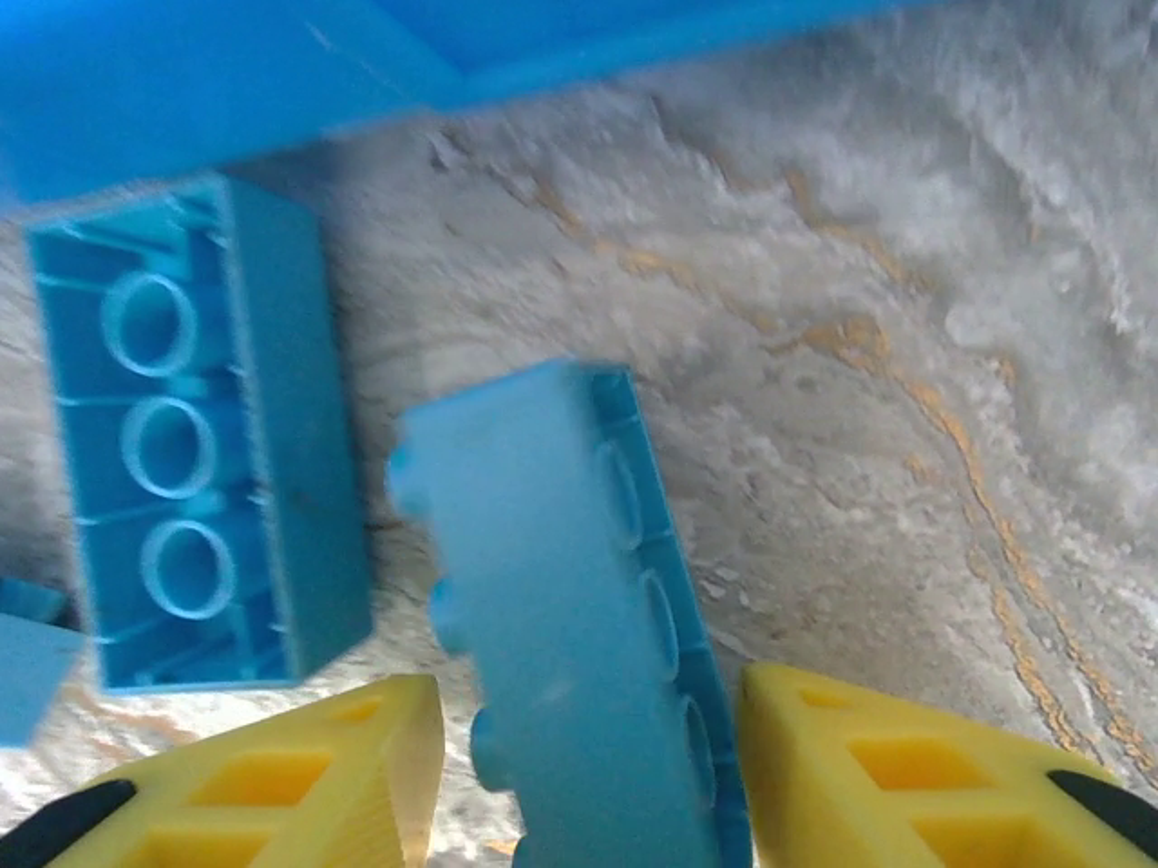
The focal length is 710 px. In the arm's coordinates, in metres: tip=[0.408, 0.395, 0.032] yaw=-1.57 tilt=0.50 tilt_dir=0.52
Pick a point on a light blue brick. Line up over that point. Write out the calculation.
Light blue brick: pixel (561, 597)
Spot straight below the gripper: (589, 702)
Gap right in the picture ≈ 0.004 m
Gap up in the picture ≈ 0.020 m
Picture right, in the arm's axes = (cos(yaw), sin(yaw)) = (cos(-1.57), sin(-1.57)) = (0.001, -1.000)
Picture up, in the arm's axes = (-sin(yaw), cos(yaw)) = (1.000, 0.001)
Move = gap right * picture right + gap up * picture up = 0.004 * (0.001, -1.000) + 0.020 * (1.000, 0.001) = (0.020, -0.004) m
New position = tip + move = (0.408, 0.395) + (0.020, -0.004) = (0.428, 0.391) m
Distance to move = sqrt(0.020^2 + (-0.004)^2) = 0.02040 m
Lined up to begin with (within 0.02 m)? 0.02040 >= 0.02, so no
